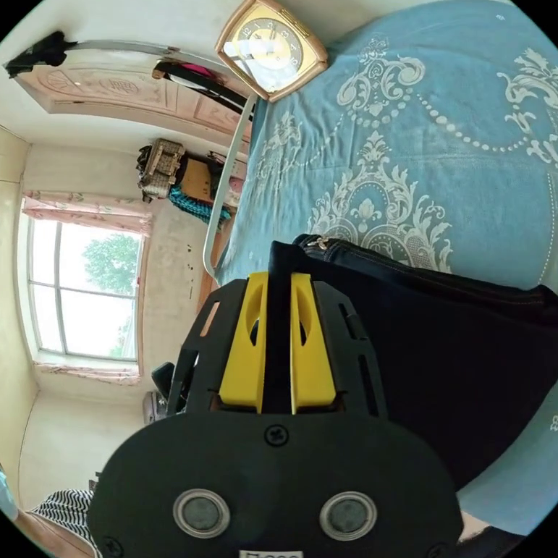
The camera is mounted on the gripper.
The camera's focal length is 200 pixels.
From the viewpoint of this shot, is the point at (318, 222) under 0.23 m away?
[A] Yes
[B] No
B
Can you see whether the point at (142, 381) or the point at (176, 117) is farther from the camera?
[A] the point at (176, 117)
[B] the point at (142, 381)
B
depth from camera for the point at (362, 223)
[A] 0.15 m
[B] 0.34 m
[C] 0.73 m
B
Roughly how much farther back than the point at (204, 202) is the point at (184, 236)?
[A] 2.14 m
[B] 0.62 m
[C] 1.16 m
B
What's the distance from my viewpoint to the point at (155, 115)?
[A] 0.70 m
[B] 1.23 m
B
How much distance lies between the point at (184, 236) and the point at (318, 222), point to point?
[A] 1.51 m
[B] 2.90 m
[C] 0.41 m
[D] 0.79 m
B
